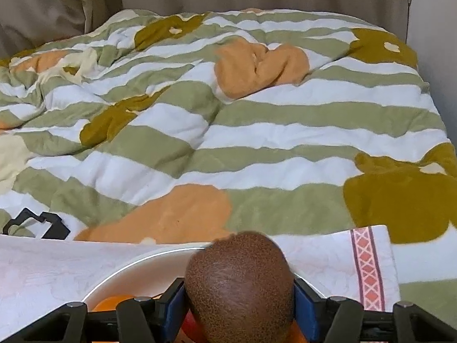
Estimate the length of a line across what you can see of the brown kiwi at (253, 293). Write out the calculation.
Physical size ≈ 4.5 cm
Endpoints: (194, 316), (293, 279)
Size in the image = √((293 - 194)² + (316 - 279)²) = 106 px
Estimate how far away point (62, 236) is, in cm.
42.5
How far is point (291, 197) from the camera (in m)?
0.41
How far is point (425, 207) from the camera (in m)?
0.32
